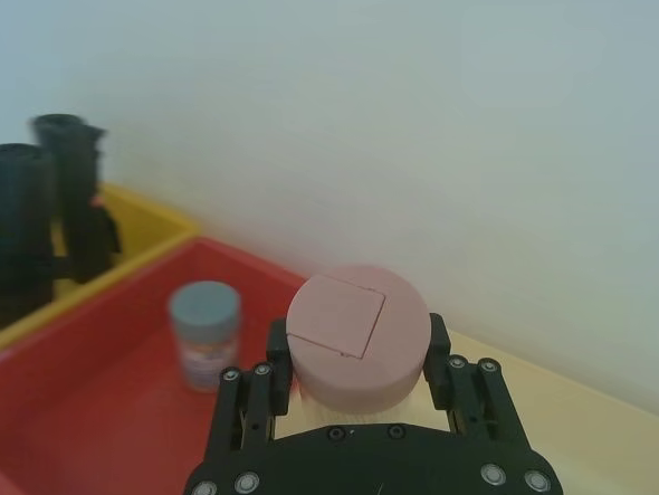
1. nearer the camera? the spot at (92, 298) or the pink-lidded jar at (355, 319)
The pink-lidded jar at (355, 319)
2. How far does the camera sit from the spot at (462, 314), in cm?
35.5 cm
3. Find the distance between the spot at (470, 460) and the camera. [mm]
107 mm
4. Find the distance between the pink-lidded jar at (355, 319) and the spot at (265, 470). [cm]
6.3 cm
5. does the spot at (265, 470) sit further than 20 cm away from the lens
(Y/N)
N
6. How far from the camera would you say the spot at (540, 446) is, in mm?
317 mm
